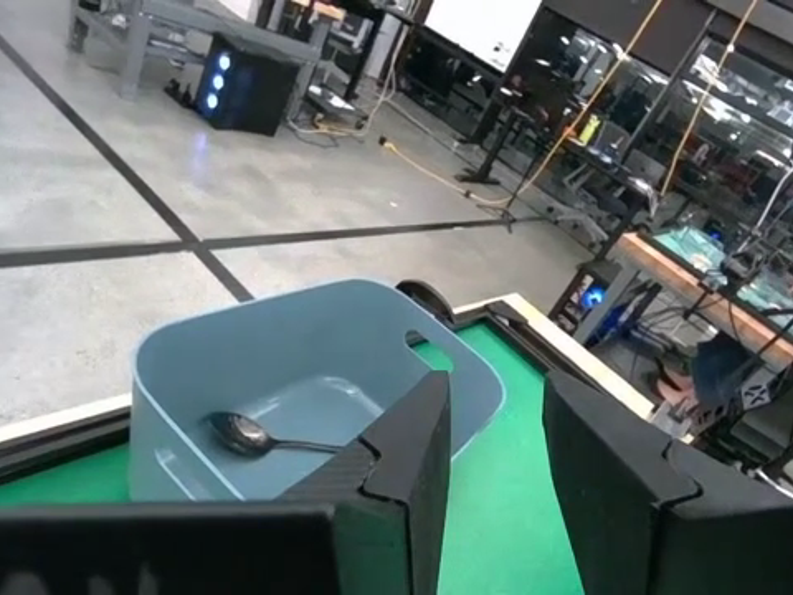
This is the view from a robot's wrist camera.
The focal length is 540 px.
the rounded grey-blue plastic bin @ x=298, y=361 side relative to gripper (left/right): left
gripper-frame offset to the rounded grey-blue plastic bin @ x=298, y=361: left by 5.9 inches, down by 6.5 inches and forward by 13.8 inches
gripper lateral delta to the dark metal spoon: left by 6.8 inches
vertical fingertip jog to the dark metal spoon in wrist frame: down by 7.4 inches
